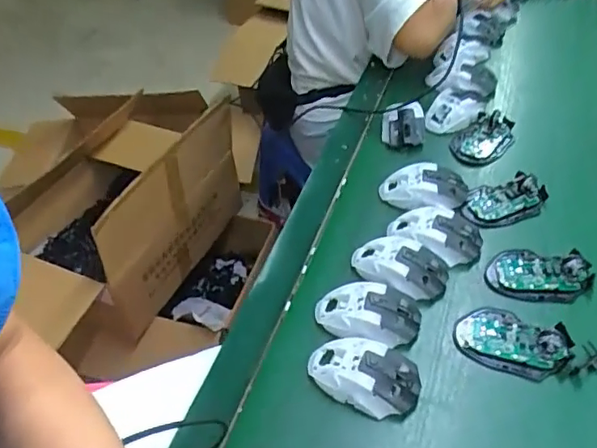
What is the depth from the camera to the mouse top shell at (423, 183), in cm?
75.9
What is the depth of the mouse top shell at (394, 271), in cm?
67.3
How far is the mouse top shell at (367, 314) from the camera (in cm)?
62.6
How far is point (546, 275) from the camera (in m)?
0.64
